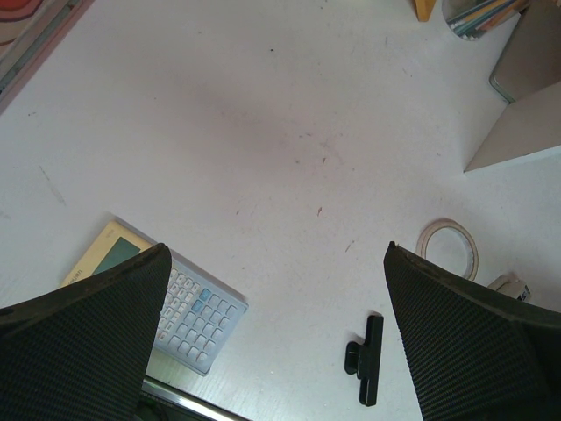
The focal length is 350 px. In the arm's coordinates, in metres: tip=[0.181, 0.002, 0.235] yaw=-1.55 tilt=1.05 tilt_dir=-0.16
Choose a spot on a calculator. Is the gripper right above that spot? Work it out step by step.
Calculator: at (202, 313)
Where the gripper would land: (212, 256)
Offset right in the image ≈ -0.010 m
Offset up in the image ≈ -0.058 m
Image right, in the arm's axes = (cos(yaw), sin(yaw)) = (cos(-1.55), sin(-1.55)) = (0.021, -1.000)
Image up, in the arm's axes = (-sin(yaw), cos(yaw)) = (1.000, 0.021)
Move = offset right × image right + offset up × image up = -0.010 × (0.021, -1.000) + (-0.058) × (1.000, 0.021) = (-0.058, 0.009) m
Target = tip + move = (0.181, 0.002) + (-0.058, 0.009) = (0.123, 0.011) m
Length of the move = √((-0.058)² + 0.009²) = 0.059 m
Lined up (within 0.02 m)? 0.059 ≥ 0.02, so no
